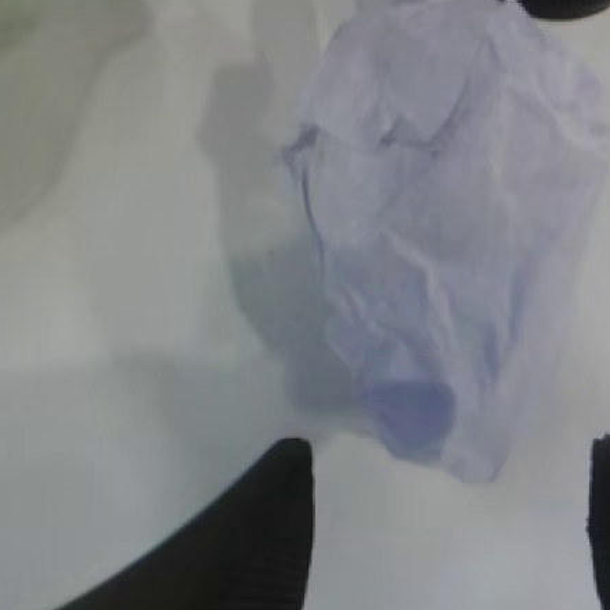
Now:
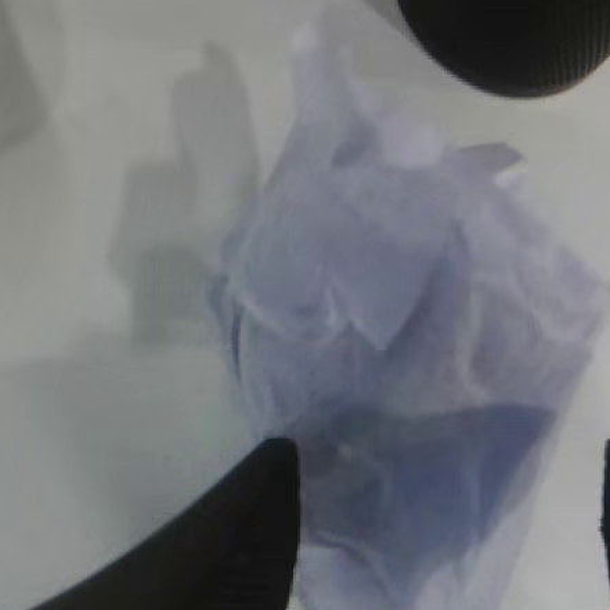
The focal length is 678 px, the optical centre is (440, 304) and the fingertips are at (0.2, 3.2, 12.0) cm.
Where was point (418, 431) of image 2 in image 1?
[458, 226]
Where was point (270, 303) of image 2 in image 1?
[336, 115]
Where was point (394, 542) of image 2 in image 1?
[438, 326]
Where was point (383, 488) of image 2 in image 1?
[429, 283]
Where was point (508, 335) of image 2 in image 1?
[534, 138]
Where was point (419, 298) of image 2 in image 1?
[457, 99]
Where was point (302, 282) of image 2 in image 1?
[362, 96]
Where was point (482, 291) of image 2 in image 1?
[510, 95]
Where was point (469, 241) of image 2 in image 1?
[499, 50]
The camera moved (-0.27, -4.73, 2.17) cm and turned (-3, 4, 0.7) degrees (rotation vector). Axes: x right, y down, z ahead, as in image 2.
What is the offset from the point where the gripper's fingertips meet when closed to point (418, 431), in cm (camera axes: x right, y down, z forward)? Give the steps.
Match in image 1: (458, 226)
Lens distortion: small
Without the rotation = (458, 226) rotated by (3, -4, -0.7) degrees = (409, 190)
Parallax in y = 190 − 431 = -241 px
Pixels from centre = 190 − 304 = -114 px
Depth = (focal length × move down − pixels from centre × move ahead) / parallax = (678 × (-4.73) − (-114) × 2.17) / (-241) = (-3206.94 − (-247.38)) / (-241) = -2959.56 / (-241) = 12.3 cm
Right of the camera = (x − centre x) × depth / focal length = (418 − 440) × 12.3 / 678 = -0.4 cm
Down from the camera = (y − centre y) × depth / focal length = (431 − 304) × 12.3 / 678 = 2.3 cm
From the fingertips = (right, down, depth) − fingertips = (-0.4, 2.3, 12.3) − (0.2, 3.2, 12.0) = (-0.6, -0.9, 0.3) cm
Would the fingertips close on that exact spot? maybe
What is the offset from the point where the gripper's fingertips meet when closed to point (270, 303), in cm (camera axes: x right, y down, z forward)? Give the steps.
Match in image 1: (336, 115)
Lens distortion: small
Without the rotation = (336, 115) rotated by (3, -4, -0.7) degrees = (282, 75)
Parallax in y = 75 − 303 = -228 px
Pixels from centre = 75 − 304 = -229 px
Depth = (focal length × move down − pixels from centre × move ahead) / parallax = (678 × (-4.73) − (-229) × 2.17) / (-228) = (-3206.94 − (-496.93)) / (-228) = -2710.01 / (-228) = 11.9 cm
Right of the camera = (x − centre x) × depth / focal length = (270 − 440) × 11.9 / 678 = -3.0 cm
Down from the camera = (y − centre y) × depth / focal length = (303 − 304) × 11.9 / 678 = 0.0 cm
From the fingertips = (right, down, depth) − fingertips = (-3.0, 0.0, 11.9) − (0.2, 3.2, 12.0) = (-3.2, -3.2, -0.1) cm
Would the fingertips close on that exact spot? no
